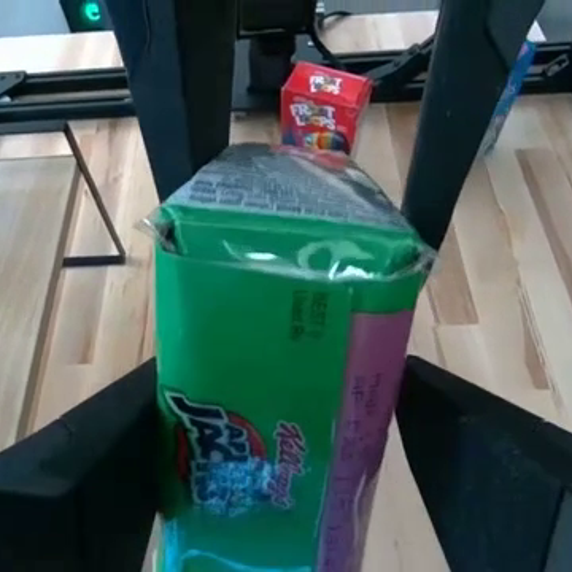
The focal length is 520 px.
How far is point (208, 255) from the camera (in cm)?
6.9
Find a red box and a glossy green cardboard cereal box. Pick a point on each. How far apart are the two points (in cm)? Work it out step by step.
Red box: at (324, 94), depth ≈ 46.4 cm
Glossy green cardboard cereal box: at (293, 255), depth ≈ 6.8 cm
Offset across the image ≈ 18.5 cm
Depth offset = 46.4 − 6.8 = 39.6 cm
Straight-line distance = √(offset across the image² + depth offset²) = √(18.5² + 39.6²) = 43.7 cm
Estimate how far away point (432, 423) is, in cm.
8.8
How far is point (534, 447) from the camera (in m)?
0.067
